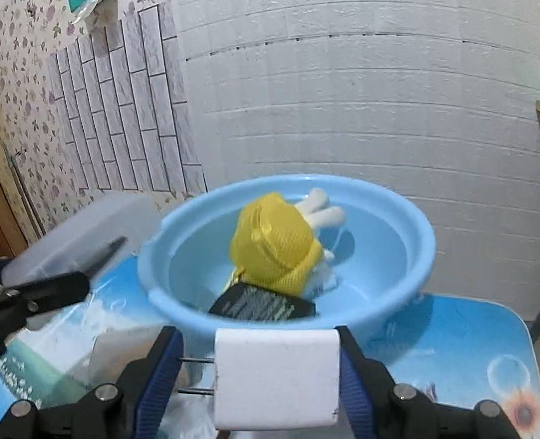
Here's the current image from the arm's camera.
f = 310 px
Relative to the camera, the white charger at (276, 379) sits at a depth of 93 mm.
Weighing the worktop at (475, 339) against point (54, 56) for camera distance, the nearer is the worktop at (475, 339).
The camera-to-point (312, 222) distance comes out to 297 mm.
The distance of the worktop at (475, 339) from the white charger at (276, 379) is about 238 mm.
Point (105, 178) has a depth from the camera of 1030 mm.
